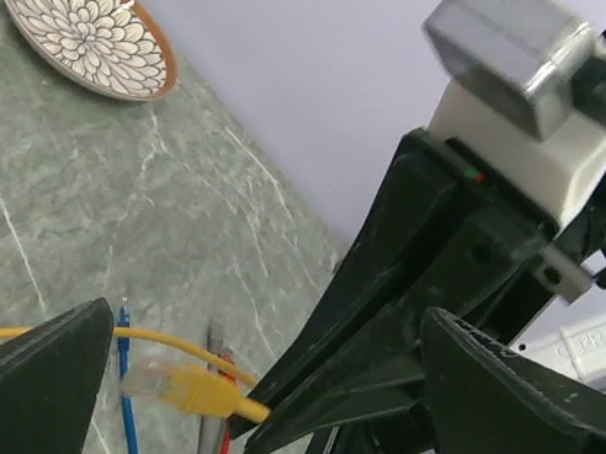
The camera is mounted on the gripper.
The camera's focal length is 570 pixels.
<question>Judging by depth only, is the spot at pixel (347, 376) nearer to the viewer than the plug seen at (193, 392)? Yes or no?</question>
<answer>no</answer>
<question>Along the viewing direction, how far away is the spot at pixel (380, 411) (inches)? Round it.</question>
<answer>Roughly 9 inches.</answer>
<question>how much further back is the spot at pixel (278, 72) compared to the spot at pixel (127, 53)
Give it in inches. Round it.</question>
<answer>About 5 inches further away.</answer>
